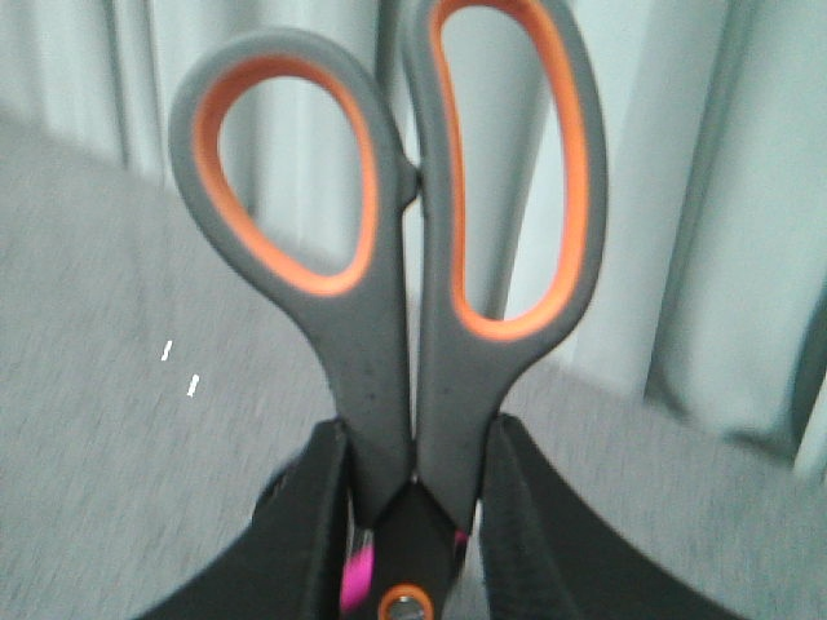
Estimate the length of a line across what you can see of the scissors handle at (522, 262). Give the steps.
Actual size ≈ 3.8 cm
Endpoints: (425, 266), (600, 260)
Apparent size = √((600 − 425)² + (266 − 260)²) = 175 px
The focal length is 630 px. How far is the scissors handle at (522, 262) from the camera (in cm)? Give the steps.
Distance from the camera = focal length × actual size / apparent size = 630 × 3.8 / 175 = 13.7 cm
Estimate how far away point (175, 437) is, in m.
0.41
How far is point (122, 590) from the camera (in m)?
0.32
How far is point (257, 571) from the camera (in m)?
0.07
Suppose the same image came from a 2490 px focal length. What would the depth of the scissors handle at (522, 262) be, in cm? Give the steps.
Distance from the camera = focal length × actual size / apparent size = 2490 × 3.8 / 175 = 54.1 cm
